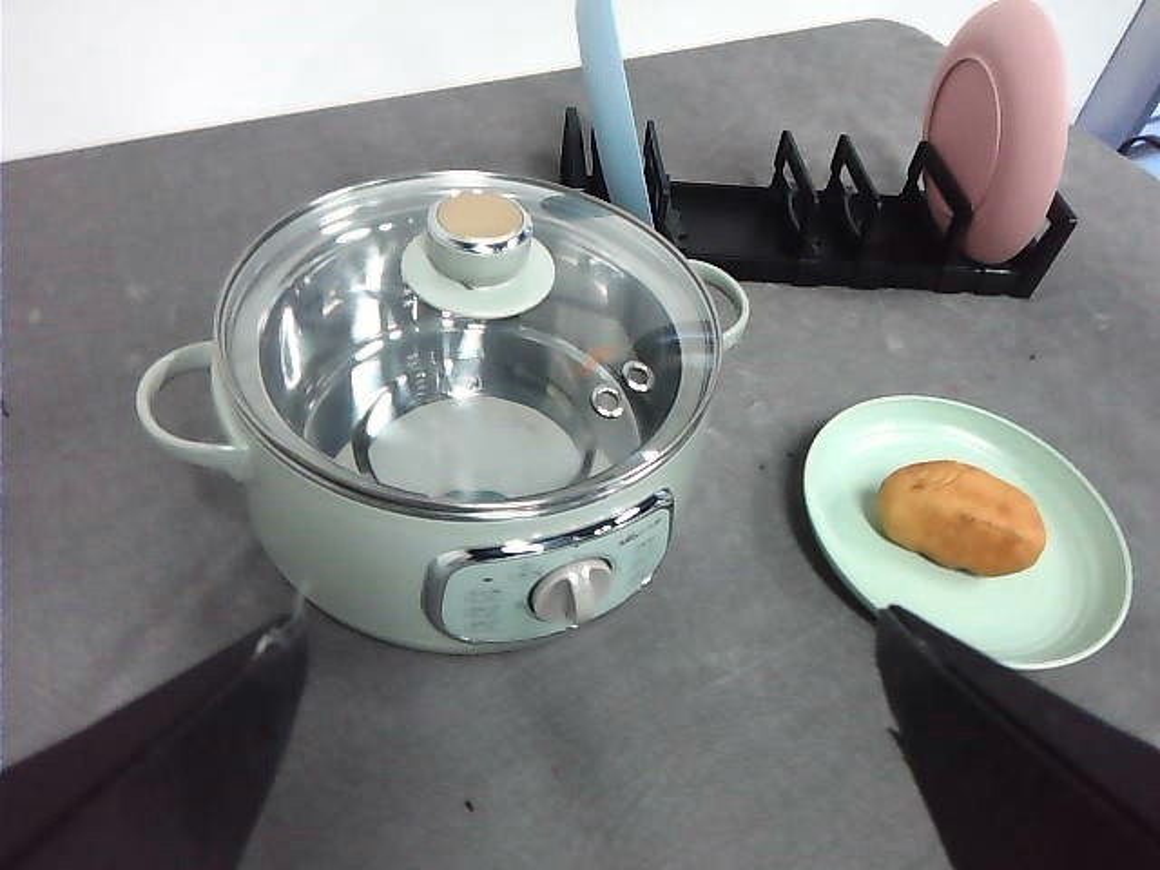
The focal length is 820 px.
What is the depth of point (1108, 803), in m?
0.076
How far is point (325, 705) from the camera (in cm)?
41.0
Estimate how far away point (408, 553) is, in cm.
34.4
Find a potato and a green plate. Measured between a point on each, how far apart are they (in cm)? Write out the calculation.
Potato: at (945, 508), depth ≈ 48.5 cm
Green plate: at (1048, 615), depth ≈ 49.7 cm
Gap in the image plane ≈ 9.3 cm
Depth gap = 49.7 - 48.5 = 1.2 cm
Straight-line distance = √(gap in the image plane² + depth gap²) = √(9.3² + 1.2²) = 9.4 cm
